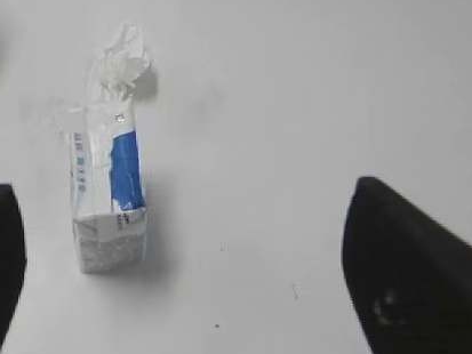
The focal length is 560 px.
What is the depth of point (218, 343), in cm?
33.3
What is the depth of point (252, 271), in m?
0.355
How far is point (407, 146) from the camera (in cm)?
40.9
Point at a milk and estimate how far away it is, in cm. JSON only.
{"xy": [106, 194], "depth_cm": 26.6}
